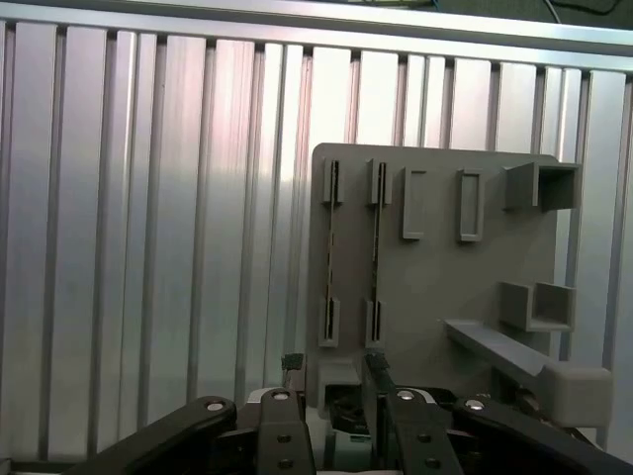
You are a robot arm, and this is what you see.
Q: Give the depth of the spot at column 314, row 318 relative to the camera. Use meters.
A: About 0.312 meters
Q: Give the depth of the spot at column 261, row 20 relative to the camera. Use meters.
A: About 0.320 meters
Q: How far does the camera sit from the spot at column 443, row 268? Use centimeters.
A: About 31.9 centimeters
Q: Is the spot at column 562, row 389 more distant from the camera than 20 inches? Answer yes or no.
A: No
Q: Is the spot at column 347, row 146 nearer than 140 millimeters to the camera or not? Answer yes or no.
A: No
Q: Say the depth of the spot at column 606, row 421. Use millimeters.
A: About 187 millimeters
